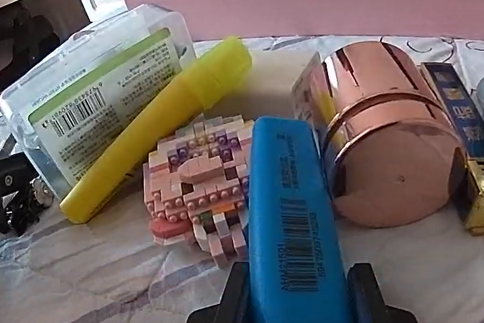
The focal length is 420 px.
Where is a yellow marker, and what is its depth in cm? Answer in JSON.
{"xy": [160, 132], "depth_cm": 15.8}
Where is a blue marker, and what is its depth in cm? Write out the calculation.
Location: (296, 236)
Opposite edges: (250, 292), (346, 277)
Apparent size = √((346 - 250)² + (292 - 277)²) = 97 px
Actual size ≈ 2.3 cm
Depth = focal length · actual size / apparent size = 420 · 2.3 / 97 = 10.0 cm
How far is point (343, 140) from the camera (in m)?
0.117
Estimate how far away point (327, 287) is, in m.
0.096
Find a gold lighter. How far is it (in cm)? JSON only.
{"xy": [476, 150], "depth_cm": 12.5}
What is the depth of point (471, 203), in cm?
12.0
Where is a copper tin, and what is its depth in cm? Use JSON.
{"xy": [388, 150], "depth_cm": 11.6}
